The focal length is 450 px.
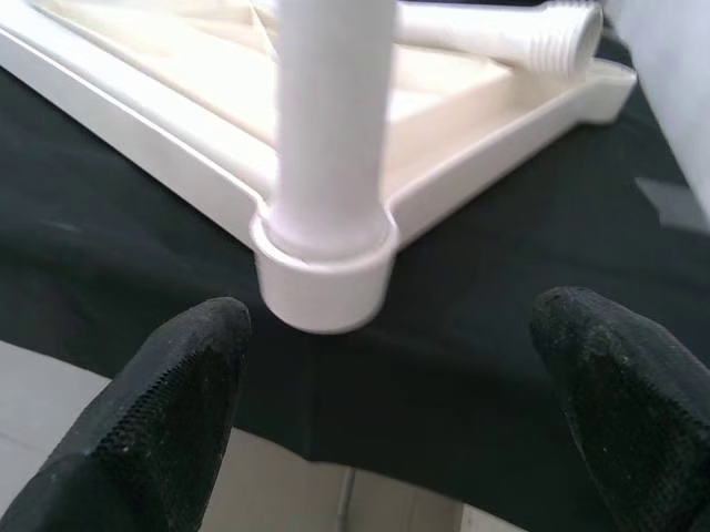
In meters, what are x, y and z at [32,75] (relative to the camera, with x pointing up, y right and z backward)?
(0.117, -0.204, -0.280)

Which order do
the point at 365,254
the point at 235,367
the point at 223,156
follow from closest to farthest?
the point at 235,367, the point at 365,254, the point at 223,156

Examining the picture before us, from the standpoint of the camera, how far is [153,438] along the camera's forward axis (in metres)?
0.062

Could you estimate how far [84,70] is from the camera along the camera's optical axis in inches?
9.97

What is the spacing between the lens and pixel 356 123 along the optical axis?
12.1 centimetres

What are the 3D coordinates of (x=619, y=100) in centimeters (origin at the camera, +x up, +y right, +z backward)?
(12.5, 20.4, -34.3)

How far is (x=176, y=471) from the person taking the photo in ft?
0.216

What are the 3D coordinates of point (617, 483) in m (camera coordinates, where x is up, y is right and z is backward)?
(-0.035, 0.041, -0.070)

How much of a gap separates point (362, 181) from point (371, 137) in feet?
0.045

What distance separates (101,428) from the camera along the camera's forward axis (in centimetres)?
5.8

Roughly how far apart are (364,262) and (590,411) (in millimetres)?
84

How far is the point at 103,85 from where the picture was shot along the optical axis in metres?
0.246

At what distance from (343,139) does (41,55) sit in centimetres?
25.2

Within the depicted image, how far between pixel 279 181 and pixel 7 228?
157mm

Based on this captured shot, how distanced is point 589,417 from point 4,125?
12.85 inches

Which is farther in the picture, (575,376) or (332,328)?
(332,328)

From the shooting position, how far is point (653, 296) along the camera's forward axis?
0.687ft

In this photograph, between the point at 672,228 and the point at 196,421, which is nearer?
the point at 196,421

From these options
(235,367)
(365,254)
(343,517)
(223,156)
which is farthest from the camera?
(343,517)

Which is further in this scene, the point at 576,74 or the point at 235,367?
the point at 576,74

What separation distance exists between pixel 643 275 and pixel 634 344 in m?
0.181

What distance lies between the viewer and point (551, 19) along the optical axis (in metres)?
0.298

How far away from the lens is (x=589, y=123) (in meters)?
0.353
